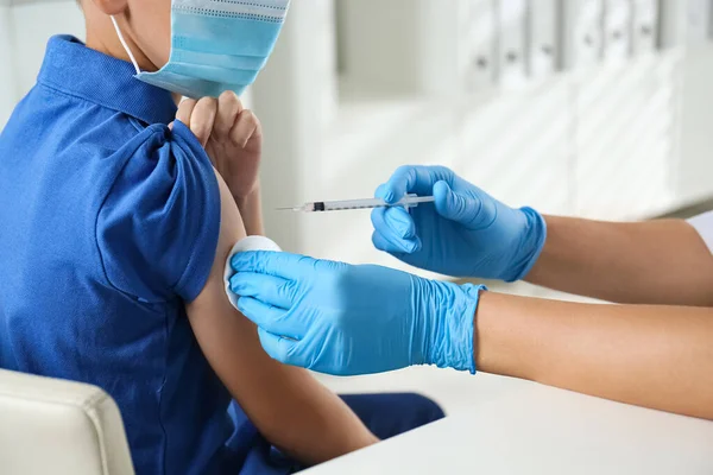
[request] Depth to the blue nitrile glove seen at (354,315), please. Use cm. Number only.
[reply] 99.5
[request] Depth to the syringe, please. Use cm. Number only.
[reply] 112.1
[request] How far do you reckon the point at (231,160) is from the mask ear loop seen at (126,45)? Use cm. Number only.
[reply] 14.4
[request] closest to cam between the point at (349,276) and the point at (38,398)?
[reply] point at (38,398)
